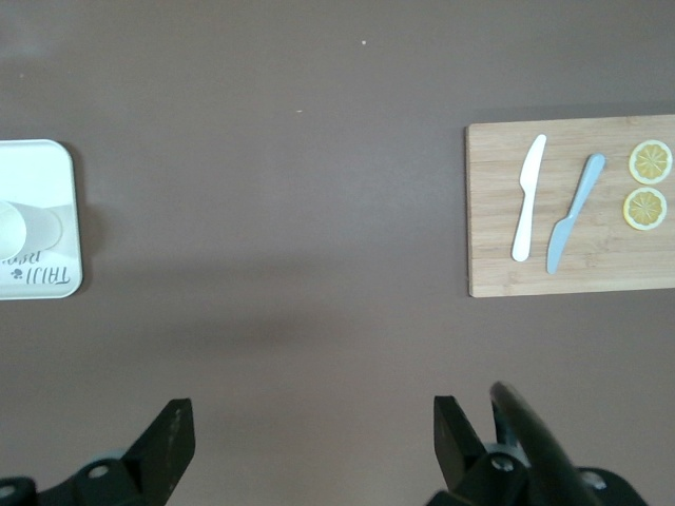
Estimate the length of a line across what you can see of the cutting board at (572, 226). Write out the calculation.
Actual span ≈ 23.7 cm
Endpoints: (568, 120), (575, 292)
Apparent span = √((575 − 568)² + (292 − 120)²) = 172 px
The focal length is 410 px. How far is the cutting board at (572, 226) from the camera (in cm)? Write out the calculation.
Distance = focal length × actual span ÷ apparent span = 410 × 23.7 ÷ 172 = 56.5 cm
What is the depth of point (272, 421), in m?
0.599
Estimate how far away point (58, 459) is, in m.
0.605
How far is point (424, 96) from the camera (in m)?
0.557
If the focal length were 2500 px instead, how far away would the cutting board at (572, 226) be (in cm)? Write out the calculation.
Distance = focal length × actual span ÷ apparent span = 2500 × 23.7 ÷ 172 = 344.5 cm
